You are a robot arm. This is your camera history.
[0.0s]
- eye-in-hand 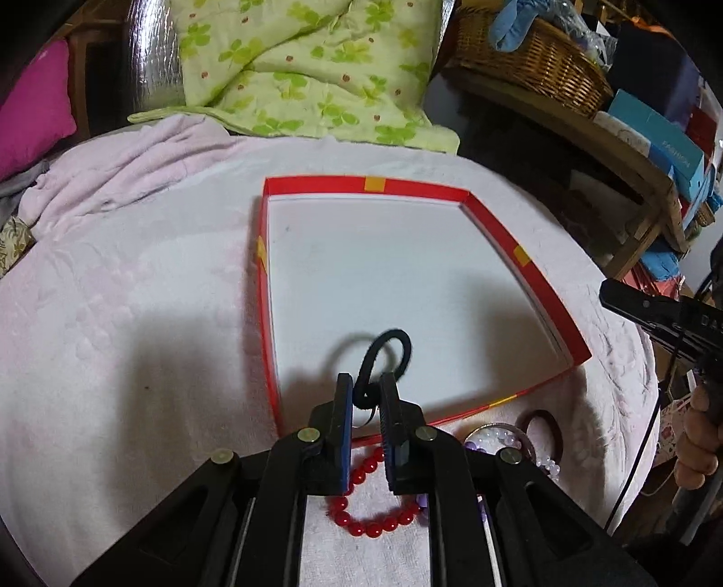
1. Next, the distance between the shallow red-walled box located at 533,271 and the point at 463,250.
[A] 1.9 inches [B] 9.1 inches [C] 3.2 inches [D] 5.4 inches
C
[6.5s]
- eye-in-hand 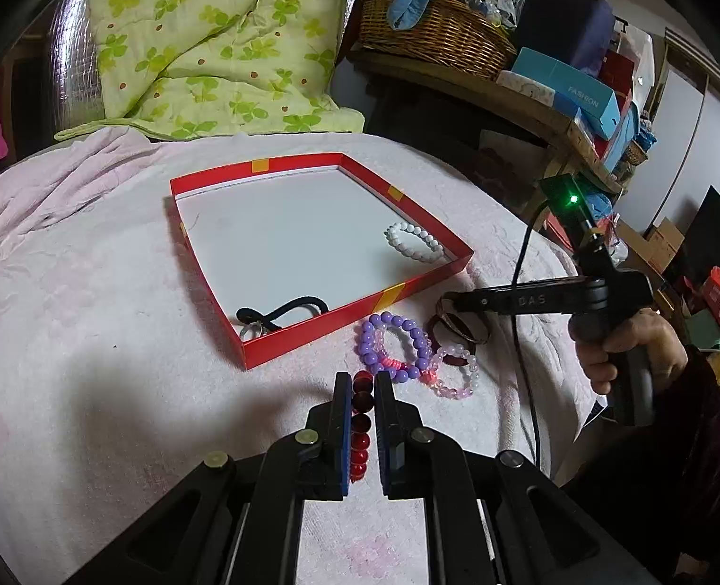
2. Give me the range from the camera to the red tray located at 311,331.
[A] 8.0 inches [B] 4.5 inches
A
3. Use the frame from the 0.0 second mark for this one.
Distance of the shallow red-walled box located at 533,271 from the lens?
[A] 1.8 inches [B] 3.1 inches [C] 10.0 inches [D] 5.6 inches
C
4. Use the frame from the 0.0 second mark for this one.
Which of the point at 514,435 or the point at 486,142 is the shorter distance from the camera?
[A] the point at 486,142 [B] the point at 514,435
B
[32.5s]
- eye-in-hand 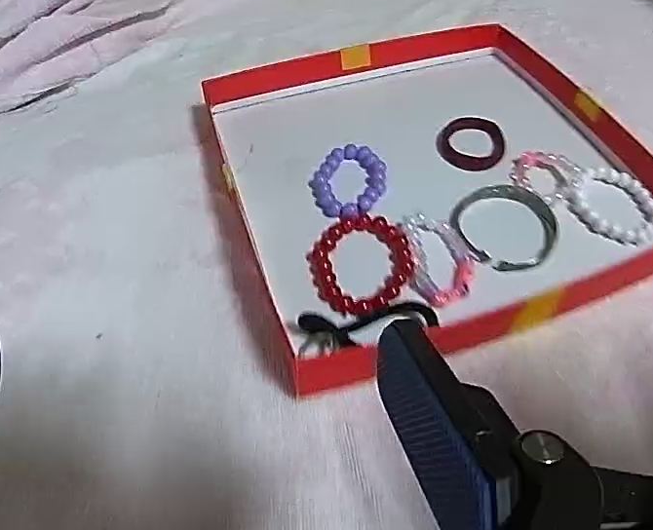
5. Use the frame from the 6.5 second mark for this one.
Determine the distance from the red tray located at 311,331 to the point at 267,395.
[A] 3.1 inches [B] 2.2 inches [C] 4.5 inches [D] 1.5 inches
B
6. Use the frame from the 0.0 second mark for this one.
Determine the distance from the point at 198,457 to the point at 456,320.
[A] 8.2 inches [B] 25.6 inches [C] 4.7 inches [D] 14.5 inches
A
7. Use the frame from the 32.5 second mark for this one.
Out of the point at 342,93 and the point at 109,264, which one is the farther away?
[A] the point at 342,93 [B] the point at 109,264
A
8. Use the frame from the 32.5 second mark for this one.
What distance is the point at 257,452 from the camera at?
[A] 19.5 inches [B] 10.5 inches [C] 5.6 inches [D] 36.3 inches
B
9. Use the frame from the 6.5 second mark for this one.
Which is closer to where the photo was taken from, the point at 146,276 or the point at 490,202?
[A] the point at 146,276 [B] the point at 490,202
A
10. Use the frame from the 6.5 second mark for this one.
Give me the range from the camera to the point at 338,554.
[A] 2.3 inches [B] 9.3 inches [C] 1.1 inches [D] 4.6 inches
D
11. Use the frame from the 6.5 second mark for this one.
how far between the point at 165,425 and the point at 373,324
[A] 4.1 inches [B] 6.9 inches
B
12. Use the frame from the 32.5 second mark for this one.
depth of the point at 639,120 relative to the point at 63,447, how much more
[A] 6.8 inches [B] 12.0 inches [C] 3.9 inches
A
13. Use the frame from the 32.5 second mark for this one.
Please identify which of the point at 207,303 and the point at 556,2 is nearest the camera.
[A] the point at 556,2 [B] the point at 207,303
B
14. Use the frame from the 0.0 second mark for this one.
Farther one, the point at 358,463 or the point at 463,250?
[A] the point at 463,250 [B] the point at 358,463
A
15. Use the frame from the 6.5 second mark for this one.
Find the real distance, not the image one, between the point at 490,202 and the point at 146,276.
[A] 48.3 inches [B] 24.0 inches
B
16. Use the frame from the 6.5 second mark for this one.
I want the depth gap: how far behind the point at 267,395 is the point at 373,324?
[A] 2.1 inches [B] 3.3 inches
A
